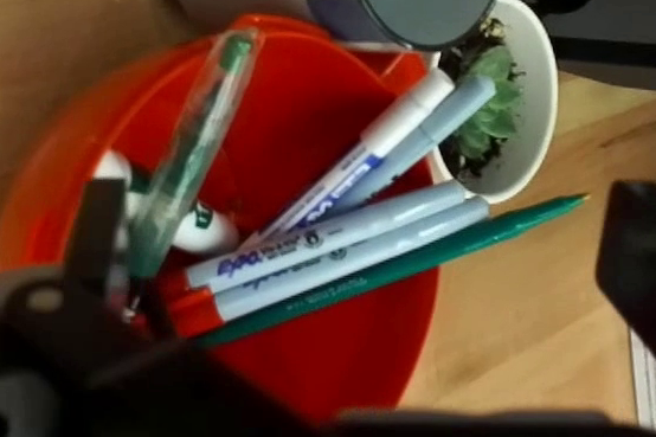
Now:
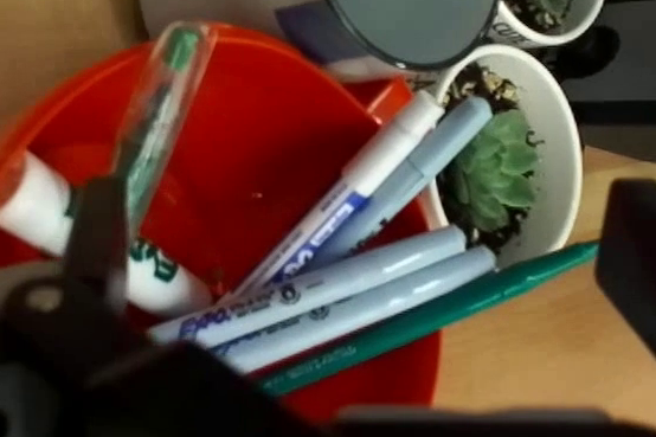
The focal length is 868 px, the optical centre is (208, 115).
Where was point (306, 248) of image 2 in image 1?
[327, 199]
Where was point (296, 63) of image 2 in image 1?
[325, 47]
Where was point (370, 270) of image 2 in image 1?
[382, 218]
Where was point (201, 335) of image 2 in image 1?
[237, 274]
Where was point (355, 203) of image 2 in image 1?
[372, 163]
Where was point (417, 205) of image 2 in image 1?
[424, 163]
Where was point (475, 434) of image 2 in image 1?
on the gripper
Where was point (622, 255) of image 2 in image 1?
on the gripper
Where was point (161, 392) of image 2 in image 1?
on the gripper
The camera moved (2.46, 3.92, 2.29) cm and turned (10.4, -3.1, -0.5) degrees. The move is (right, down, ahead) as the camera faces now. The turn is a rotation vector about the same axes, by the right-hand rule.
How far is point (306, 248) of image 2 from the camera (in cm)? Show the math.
In image 1: (327, 199)
Lens distortion: small
With the camera's turn undone = (327, 199) rotated by (-10.4, 3.1, 0.5) degrees = (379, 366)
Disparity in y = 366 - 248 = 118 px
Pixels from centre = 366 - 115 = 251 px
Depth = (focal length * move down - pixels from centre * move ahead) / disparity = (868 * 3.92 - 251 * 2.29) / 118 = (3402.56 - 574.79) / 118 = 2827.77 / 118 = 24.0 cm
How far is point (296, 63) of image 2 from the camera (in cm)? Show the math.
In image 1: (325, 47)
Lens distortion: small
With the camera's turn undone = (325, 47) rotated by (-10.4, 3.1, 0.5) degrees = (374, 206)
Disparity in y = 206 - 63 = 143 px
Pixels from centre = 206 - 115 = 91 px
Depth = (focal length * move down - pixels from centre * move ahead) / disparity = (868 * 3.92 - 91 * 2.29) / 143 = (3402.56 - 208.39) / 143 = 3194.17 / 143 = 22.3 cm
